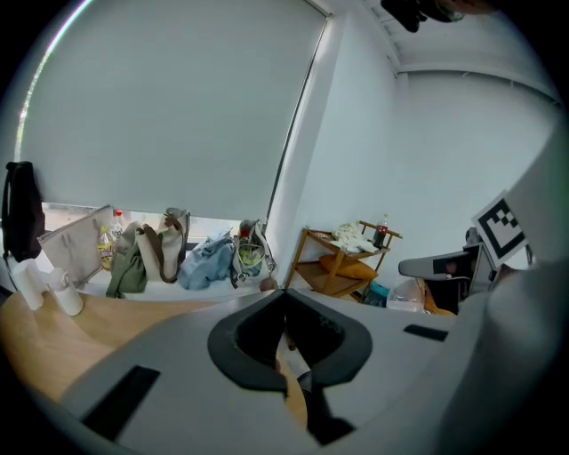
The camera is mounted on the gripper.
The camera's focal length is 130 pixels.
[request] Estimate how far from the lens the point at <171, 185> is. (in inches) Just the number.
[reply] 20
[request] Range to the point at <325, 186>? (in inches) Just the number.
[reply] 27
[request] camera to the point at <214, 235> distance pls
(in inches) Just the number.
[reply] 25
